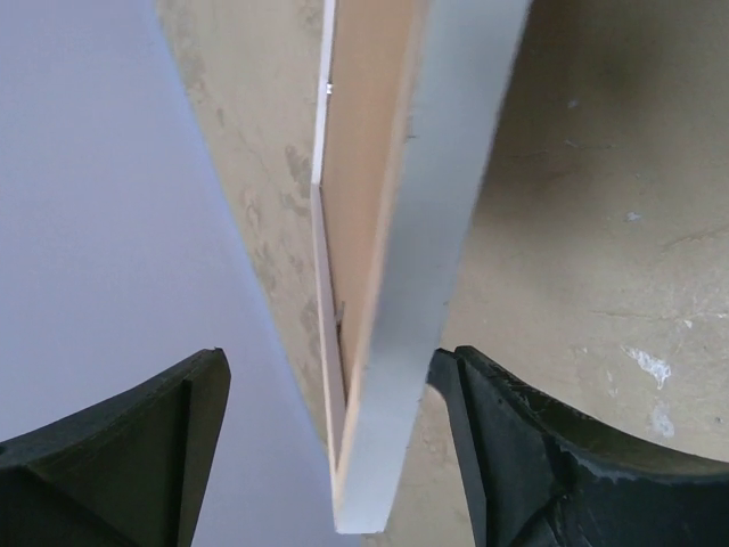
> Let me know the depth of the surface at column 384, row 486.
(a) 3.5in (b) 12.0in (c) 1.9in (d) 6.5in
d
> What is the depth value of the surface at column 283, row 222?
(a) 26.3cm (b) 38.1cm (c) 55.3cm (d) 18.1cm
c
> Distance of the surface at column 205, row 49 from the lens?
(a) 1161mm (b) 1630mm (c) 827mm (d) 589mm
d
